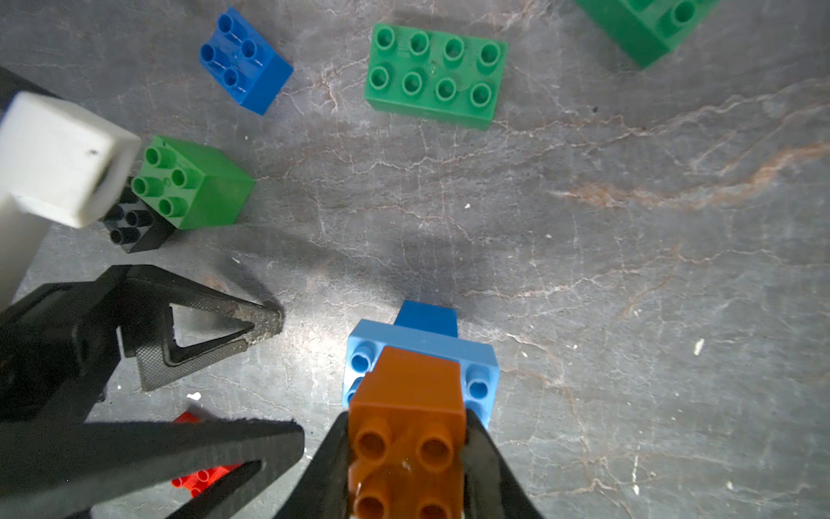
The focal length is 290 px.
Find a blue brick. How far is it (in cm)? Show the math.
Location: (237, 56)
Edges: (221, 85), (265, 41)
Apparent size = √((265 - 221)² + (85 - 41)²) = 62 px
Actual size ≈ 3.1 cm
Depth = focal length × actual size / apparent size = 290 × 3.1 / 62 = 14.5 cm
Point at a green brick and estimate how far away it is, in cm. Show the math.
Location: (433, 76)
Edges: (368, 62), (499, 87)
Apparent size = √((499 - 368)² + (87 - 62)²) = 133 px
Actual size ≈ 6.3 cm
Depth = focal length × actual size / apparent size = 290 × 6.3 / 133 = 13.7 cm
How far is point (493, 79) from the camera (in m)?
0.134
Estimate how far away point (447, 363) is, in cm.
10.7
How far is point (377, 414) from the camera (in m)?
0.079
